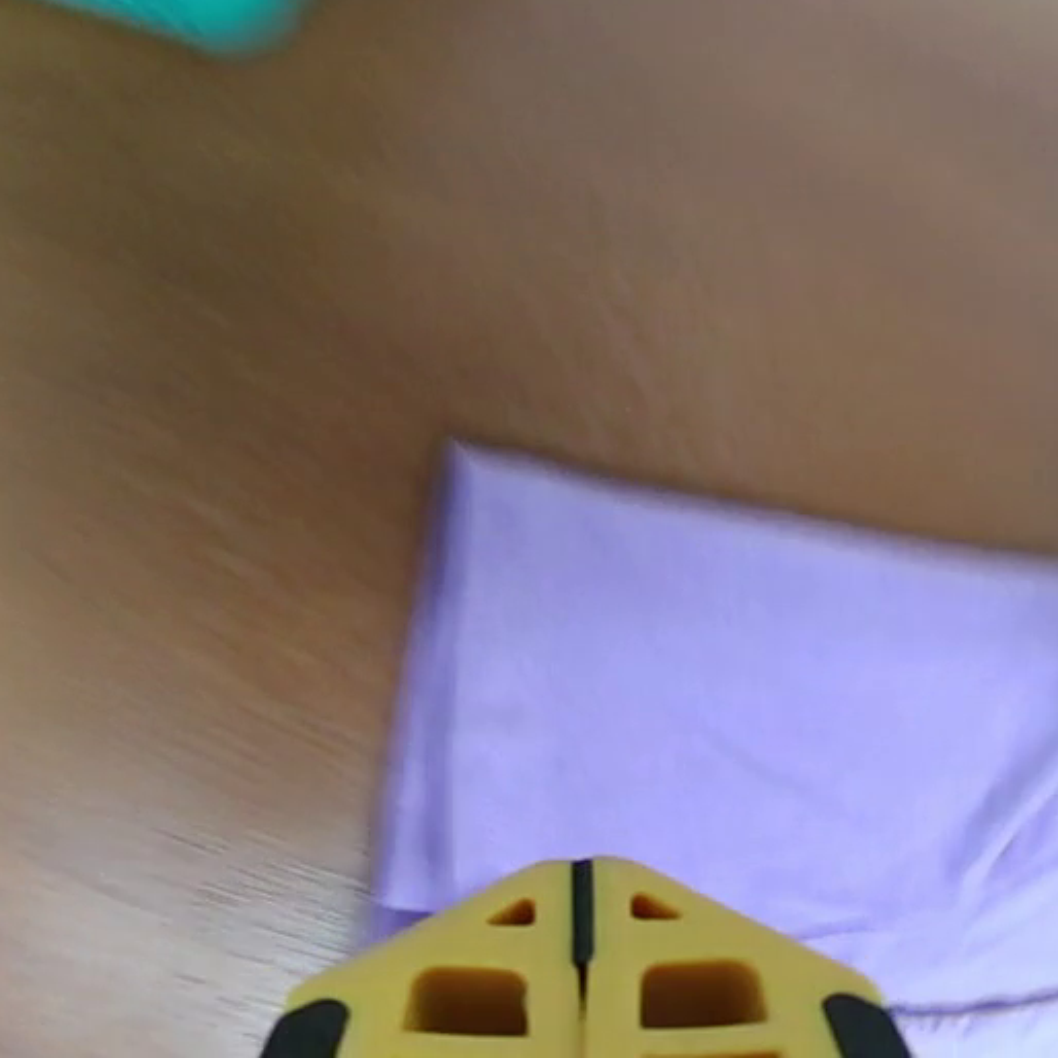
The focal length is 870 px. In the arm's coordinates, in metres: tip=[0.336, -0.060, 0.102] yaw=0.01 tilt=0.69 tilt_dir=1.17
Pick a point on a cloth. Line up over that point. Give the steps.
Cloth: pixel (1019, 787)
Spot straight below the gripper: (467, 735)
Gap right in the picture ≈ 0.170 m
Gap up in the picture ≈ -0.035 m
Picture right, in the arm's axes = (cos(yaw), sin(yaw)) = (cos(0.01), sin(0.01)) = (1.000, 0.010)
Picture up, in the arm's axes = (-sin(yaw), cos(yaw)) = (-0.010, 1.000)
Move = gap right · picture right + gap up · picture up = 0.170 · (1.000, 0.010) + (-0.035) · (-0.010, 1.000) = (0.170, -0.033) m
Goal = tip + move = (0.336, -0.060) + (0.170, -0.033) = (0.506, -0.093) m
Length of the move = √(0.170² + (-0.033)²) = 0.173 m
Lined up already (within 0.02 m)? 0.173 ≥ 0.02, so no
